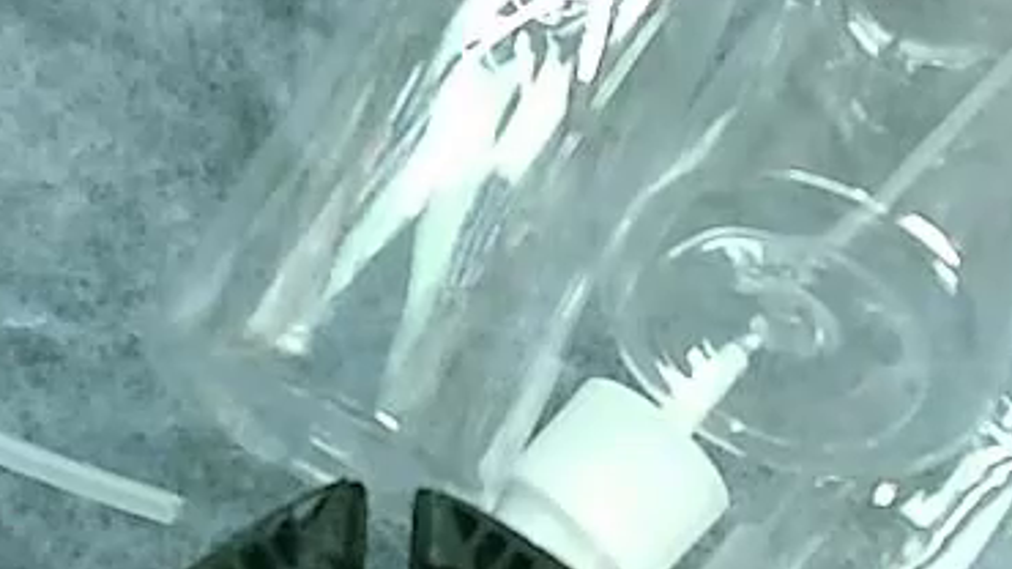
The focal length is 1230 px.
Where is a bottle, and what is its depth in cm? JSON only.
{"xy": [376, 305], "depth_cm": 15.1}
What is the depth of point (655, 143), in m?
0.169
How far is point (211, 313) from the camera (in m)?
0.146
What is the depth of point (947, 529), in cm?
16.4
